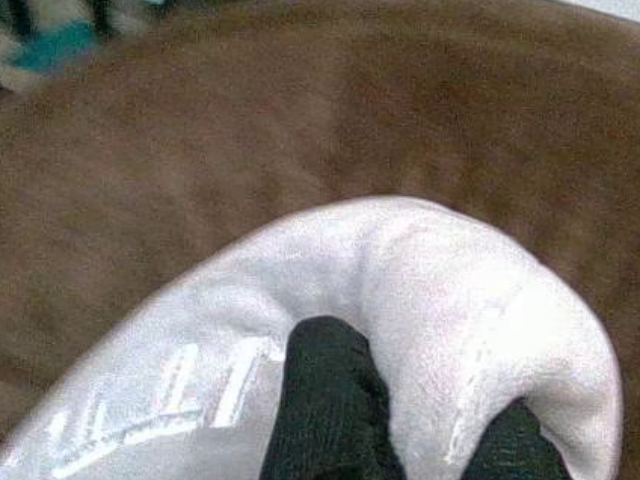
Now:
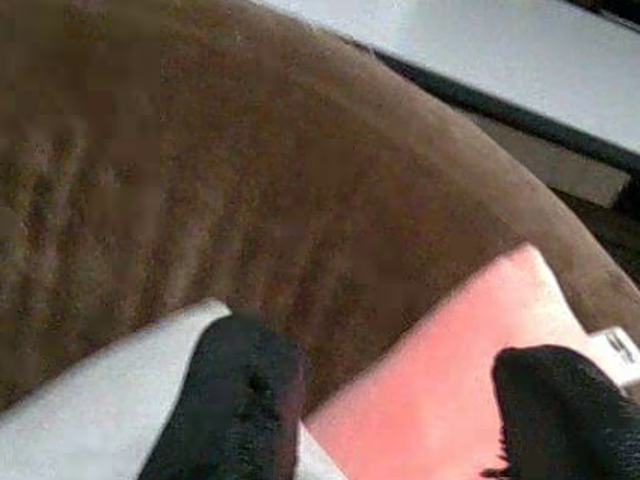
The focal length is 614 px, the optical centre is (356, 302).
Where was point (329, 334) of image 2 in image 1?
out of view
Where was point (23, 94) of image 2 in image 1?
[404, 130]
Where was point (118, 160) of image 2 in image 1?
[488, 193]
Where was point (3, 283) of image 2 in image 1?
hidden
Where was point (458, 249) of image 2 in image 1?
out of view
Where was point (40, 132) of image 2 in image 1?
[416, 166]
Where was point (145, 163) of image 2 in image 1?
[515, 196]
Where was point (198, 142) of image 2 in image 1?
[573, 175]
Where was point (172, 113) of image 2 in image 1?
[547, 146]
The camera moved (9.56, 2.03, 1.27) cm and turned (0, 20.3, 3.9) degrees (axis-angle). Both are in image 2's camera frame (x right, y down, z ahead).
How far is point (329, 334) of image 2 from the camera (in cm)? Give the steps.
Match in image 1: out of view, so can't triangulate
Estimated depth: about 41.2 cm
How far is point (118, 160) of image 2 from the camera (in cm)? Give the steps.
Match in image 1: (488, 193)
Lens distortion: small
With the camera's turn undone = (488, 193) rotated by (0, -20.3, -3.9) degrees = (260, 193)
Disparity in x = 260 - 118 = 142 px
Pixels from centre = 260 - 356 = -96 px
Depth = (focal length * move right - pixels from centre * move ahead) / disparity = (614 * 9.56 - (-96) * 1.27) / 142 = (5869.84 - (-121.92)) / 142 = 5991.76 / 142 = 42.2 cm
